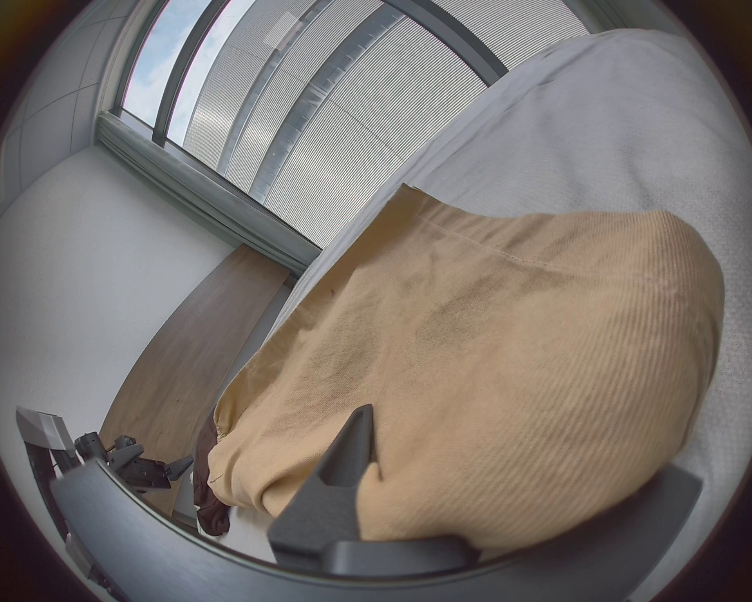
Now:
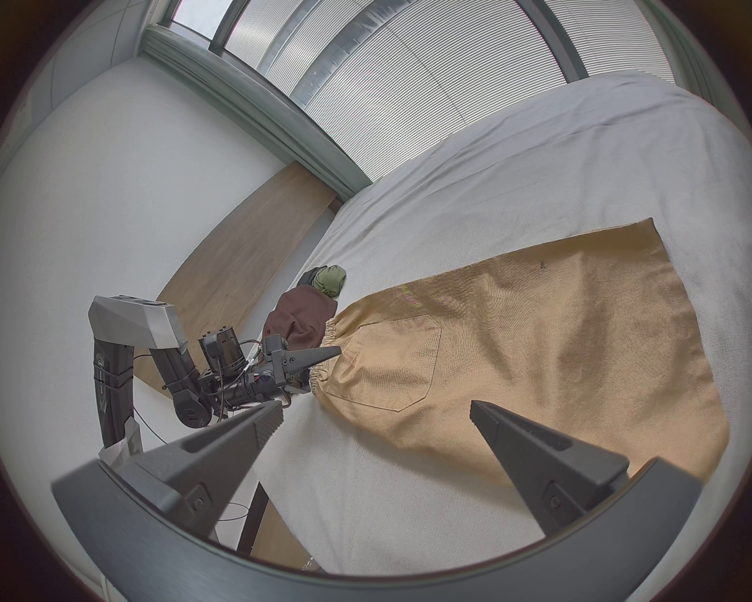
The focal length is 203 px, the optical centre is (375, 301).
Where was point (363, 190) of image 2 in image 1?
[312, 263]
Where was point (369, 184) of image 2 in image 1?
[318, 255]
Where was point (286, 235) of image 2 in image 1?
[236, 325]
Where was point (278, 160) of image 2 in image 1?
[226, 245]
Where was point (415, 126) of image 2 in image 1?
[350, 183]
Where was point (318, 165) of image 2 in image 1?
[264, 245]
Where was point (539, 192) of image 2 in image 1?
[474, 200]
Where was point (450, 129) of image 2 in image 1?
[386, 177]
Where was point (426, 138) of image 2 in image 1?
[364, 193]
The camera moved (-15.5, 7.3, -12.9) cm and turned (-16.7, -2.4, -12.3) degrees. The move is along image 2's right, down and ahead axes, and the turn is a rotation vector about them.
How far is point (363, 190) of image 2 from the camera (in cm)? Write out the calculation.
Same point in image 1: (312, 263)
Lens distortion: too large to triangulate
Depth ≈ 120.8 cm
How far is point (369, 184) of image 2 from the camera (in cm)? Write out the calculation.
Same point in image 1: (318, 255)
Lens distortion: too large to triangulate
Depth ≈ 123.4 cm
